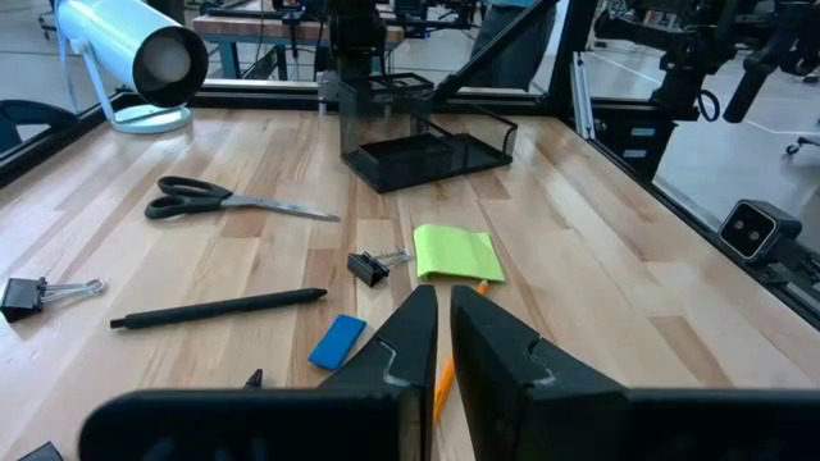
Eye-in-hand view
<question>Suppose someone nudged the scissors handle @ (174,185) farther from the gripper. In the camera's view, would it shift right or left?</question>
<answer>Left.</answer>
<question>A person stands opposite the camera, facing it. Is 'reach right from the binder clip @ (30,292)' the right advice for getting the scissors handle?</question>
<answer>No.</answer>
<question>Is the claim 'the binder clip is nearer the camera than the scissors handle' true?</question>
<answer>Yes.</answer>
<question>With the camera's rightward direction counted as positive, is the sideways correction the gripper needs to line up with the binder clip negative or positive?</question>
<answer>Negative.</answer>
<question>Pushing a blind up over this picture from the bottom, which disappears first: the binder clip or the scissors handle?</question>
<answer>The binder clip.</answer>
